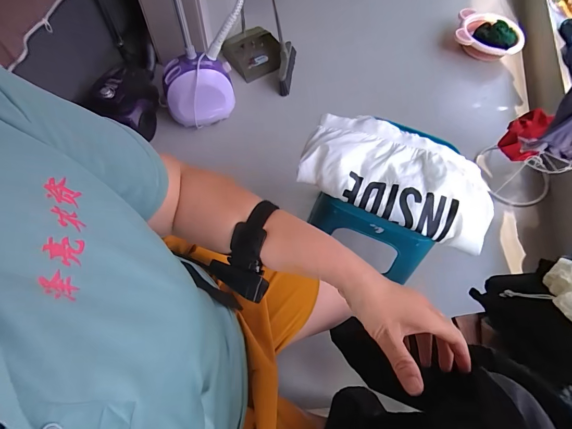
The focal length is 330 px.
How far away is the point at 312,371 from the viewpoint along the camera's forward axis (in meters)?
0.977

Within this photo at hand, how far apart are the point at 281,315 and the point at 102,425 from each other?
376 mm

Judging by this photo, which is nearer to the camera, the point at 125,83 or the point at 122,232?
the point at 122,232

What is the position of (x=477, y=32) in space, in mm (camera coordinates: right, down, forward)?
(932, -889, 1608)

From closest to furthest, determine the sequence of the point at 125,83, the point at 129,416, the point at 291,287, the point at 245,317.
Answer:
the point at 129,416
the point at 245,317
the point at 291,287
the point at 125,83

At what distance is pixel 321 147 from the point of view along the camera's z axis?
0.753 meters

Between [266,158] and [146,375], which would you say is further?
[266,158]

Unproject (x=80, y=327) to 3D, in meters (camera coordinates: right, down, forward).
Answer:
(-0.119, 0.066, 0.192)

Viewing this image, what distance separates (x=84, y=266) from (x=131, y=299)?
3.8 centimetres

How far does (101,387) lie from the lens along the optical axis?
0.195m

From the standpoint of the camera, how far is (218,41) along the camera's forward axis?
113.8 cm

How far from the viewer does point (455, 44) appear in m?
1.558

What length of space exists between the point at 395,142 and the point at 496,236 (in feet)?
2.564

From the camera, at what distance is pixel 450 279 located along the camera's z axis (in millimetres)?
1356

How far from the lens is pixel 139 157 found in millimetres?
324

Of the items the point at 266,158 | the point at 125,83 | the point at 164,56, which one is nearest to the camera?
the point at 125,83

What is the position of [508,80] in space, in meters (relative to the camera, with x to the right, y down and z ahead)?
(1.047, -0.631, 1.554)

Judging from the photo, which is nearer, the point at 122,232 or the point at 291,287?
the point at 122,232

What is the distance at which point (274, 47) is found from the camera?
1494mm

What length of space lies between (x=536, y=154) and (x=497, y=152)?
0.851 feet

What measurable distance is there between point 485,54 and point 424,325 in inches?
66.03

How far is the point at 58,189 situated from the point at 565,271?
77.9 centimetres

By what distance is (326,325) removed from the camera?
0.616 metres
